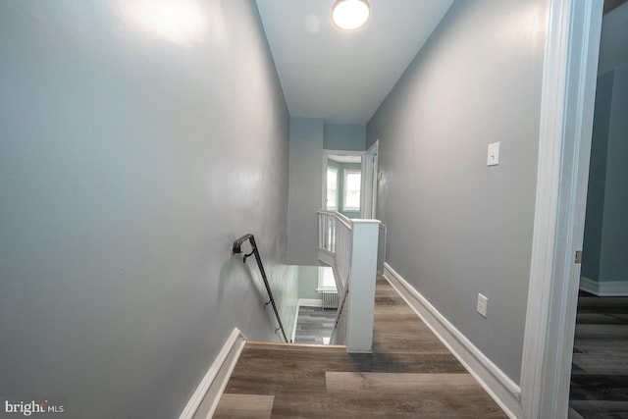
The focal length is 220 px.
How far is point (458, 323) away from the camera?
5.22 ft

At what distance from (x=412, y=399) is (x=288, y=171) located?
12.9ft

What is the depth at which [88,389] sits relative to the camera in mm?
559

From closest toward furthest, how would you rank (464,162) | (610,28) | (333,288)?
(464,162) < (610,28) < (333,288)

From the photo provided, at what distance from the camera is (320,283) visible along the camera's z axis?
7.04 metres

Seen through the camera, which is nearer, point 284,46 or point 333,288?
point 284,46

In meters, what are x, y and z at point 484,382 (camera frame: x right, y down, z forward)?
(1.01, 1.03, 1.33)

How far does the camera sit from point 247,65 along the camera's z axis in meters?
1.71

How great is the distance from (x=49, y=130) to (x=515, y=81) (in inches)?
73.5

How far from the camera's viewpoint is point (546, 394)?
1028 millimetres

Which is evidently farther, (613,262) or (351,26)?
(613,262)

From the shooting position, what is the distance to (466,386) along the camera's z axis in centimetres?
132

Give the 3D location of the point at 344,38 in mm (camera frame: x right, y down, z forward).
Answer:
(308, -1704, 2227)

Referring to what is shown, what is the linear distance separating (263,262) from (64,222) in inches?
80.7

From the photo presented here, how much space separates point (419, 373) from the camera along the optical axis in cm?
141

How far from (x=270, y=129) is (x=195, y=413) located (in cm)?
255

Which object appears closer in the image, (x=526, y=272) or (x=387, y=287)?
(x=526, y=272)

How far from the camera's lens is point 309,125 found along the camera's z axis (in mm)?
4559

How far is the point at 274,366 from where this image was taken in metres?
1.42

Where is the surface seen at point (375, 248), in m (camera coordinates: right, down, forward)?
(0.42, 0.27, 1.54)

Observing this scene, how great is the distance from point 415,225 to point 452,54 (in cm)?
151

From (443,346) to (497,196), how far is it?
45.8 inches

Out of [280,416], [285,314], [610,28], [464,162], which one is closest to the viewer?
[280,416]
